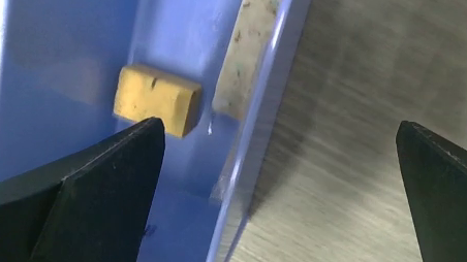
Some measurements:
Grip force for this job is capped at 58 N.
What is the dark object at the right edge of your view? It looks like one of my own gripper's fingers.
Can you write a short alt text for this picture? A blue container holding small blocks on a greyish wooden surface, with dark gripper fingers at the edges.
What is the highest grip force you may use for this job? The grip force is capped at 58 N.
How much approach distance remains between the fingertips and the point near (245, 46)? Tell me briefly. About 2.7 cm.
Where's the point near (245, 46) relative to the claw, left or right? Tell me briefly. Looks like left.
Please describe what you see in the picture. Two dark gripper fingers reach in from the left and right above a blue, open-topped container with a small yellowish block and a paler, longer piece inside, resting on a grey-brown wood-grained surface.
